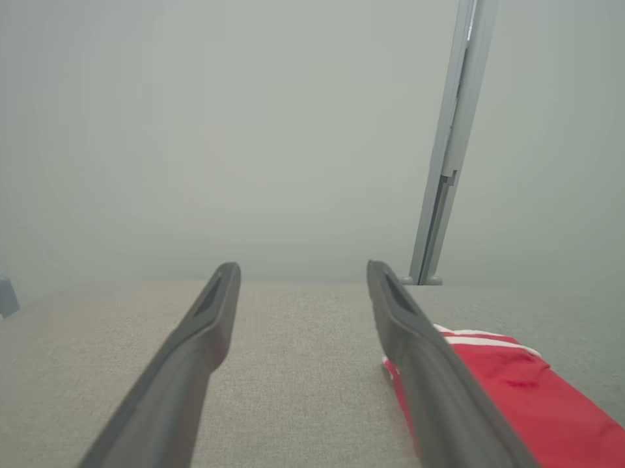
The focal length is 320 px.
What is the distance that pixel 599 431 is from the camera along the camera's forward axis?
217 millimetres

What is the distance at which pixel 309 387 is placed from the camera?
0.28 m

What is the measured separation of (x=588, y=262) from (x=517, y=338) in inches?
26.75

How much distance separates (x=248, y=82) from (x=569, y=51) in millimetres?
652

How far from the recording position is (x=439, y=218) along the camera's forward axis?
0.77 meters

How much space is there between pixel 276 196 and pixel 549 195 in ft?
2.10

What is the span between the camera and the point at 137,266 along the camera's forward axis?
72.2 cm

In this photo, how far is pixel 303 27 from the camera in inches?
23.65

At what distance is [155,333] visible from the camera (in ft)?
1.12

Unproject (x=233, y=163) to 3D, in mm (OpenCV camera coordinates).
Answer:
(-165, -146, 669)

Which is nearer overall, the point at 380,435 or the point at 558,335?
the point at 380,435

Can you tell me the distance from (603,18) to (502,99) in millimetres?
245

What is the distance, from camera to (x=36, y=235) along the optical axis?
0.68 m

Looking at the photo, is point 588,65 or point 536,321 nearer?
point 536,321

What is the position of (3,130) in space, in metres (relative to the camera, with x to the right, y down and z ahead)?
(-0.600, -0.203, 0.596)

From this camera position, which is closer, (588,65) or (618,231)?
(588,65)

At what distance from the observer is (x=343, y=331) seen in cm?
35.6
